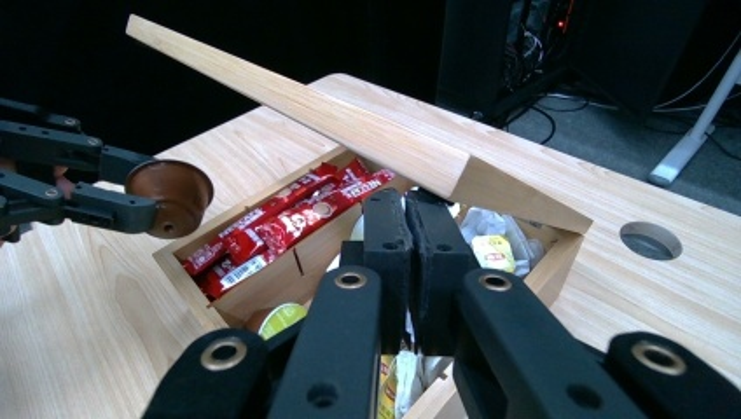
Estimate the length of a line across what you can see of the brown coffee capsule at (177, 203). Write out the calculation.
Real span ≈ 4.9 cm
Edge pixels: (155, 161), (192, 230)
Span in the image = √((192 - 155)² + (230 - 161)²) = 78 px
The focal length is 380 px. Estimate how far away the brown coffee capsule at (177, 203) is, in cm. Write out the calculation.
Depth = focal length × real span / span in the image = 380 × 4.9 / 78 = 23.9 cm
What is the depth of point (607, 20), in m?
1.52
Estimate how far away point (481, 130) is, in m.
0.52
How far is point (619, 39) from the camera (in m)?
1.47
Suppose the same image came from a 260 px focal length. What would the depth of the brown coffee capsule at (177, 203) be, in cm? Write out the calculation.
Depth = focal length × real span / span in the image = 260 × 4.9 / 78 = 16.3 cm
